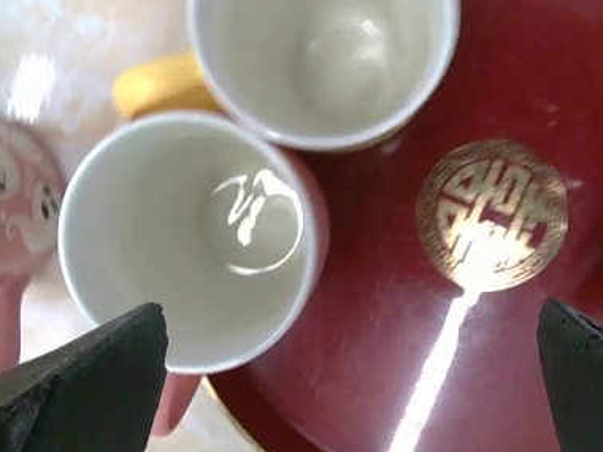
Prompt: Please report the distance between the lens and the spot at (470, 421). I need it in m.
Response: 0.293 metres.

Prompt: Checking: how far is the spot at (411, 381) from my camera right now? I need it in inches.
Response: 11.6 inches.

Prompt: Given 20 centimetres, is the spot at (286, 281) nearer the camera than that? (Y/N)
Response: N.

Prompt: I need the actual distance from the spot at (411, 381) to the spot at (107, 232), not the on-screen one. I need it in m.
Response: 0.160 metres.

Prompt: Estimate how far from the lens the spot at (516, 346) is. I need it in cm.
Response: 28.8 centimetres.

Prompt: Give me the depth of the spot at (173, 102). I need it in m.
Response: 0.207 metres.

